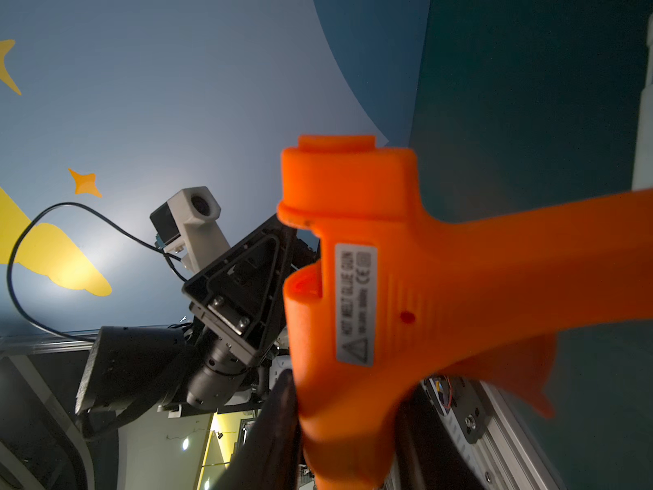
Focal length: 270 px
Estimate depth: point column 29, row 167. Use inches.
20.8

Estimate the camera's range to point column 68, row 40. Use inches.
17.1

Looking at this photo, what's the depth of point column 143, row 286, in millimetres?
687

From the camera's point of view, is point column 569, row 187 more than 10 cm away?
yes

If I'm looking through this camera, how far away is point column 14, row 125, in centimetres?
49.0

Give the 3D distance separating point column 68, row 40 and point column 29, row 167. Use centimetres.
24.0

